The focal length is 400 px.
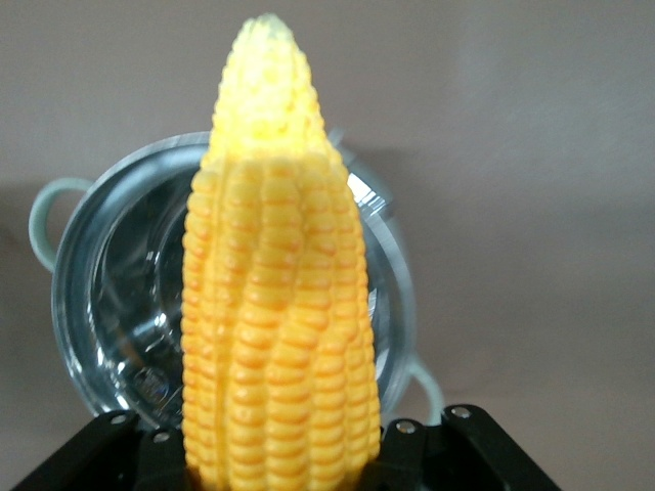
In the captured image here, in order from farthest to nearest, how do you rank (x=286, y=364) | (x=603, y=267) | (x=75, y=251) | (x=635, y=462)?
(x=635, y=462)
(x=603, y=267)
(x=75, y=251)
(x=286, y=364)

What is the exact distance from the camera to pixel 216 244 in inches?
3.32

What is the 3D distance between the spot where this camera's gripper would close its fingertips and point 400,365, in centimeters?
10.0

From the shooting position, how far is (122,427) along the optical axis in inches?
4.01

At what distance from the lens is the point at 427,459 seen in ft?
0.322

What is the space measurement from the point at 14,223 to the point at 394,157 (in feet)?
1.281

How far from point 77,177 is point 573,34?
0.464 meters

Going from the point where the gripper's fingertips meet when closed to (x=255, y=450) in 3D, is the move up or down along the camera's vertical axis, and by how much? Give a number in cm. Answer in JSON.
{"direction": "up", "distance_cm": 1.7}

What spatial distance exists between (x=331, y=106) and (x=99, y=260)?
8.66 inches

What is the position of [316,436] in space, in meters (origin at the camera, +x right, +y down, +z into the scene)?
(-0.003, 0.041, 0.085)

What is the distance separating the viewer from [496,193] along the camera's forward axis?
34.2cm

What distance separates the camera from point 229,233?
3.27 inches

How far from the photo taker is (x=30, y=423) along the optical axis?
0.442 metres

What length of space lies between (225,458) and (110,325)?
0.252 meters

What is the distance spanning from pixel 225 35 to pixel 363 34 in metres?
0.123

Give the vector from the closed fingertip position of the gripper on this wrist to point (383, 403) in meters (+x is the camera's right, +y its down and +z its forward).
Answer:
(0.045, 0.040, 0.087)

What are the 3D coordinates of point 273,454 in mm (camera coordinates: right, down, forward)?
(-12, 43, 82)

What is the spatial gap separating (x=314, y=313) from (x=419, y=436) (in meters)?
0.052

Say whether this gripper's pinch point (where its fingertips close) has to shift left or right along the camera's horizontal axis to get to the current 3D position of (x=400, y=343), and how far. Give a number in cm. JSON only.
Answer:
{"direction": "right", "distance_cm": 5.4}

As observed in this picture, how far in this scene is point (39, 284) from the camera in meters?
0.414

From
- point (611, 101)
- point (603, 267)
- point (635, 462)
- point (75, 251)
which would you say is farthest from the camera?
point (635, 462)

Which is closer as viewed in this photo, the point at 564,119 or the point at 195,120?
the point at 564,119

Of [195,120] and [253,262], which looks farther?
[195,120]

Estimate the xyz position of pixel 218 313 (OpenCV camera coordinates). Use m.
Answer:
(-0.024, 0.014, 0.083)

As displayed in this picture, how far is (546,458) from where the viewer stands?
37.5cm

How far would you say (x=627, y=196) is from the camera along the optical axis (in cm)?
32.9

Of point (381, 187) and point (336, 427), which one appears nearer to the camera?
point (336, 427)
